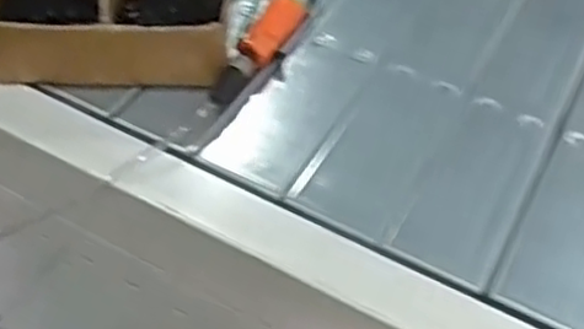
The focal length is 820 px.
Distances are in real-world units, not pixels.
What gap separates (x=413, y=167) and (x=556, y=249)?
0.154 meters

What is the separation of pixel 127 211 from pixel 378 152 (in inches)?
10.07

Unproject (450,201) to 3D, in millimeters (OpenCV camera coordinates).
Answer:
(153, 35, 795)

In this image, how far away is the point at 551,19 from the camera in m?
1.022

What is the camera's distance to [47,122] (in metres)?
0.878

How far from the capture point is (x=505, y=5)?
3.420ft

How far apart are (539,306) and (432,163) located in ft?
0.577

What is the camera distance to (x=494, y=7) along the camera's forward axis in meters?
1.039

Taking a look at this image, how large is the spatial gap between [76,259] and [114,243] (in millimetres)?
100

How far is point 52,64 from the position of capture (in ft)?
2.808

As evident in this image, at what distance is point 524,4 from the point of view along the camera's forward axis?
1.048 m

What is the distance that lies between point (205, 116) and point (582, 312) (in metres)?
0.399

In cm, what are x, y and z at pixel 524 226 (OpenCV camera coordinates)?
(21.9, 5.8, 77.9)

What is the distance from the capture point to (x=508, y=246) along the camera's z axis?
762mm

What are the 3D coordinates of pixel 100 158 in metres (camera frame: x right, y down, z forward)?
(-0.205, -0.007, 0.878)

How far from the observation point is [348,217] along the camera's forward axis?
2.537 ft

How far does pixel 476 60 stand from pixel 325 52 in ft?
0.586

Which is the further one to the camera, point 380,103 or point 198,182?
point 380,103

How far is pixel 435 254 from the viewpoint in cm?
75.4
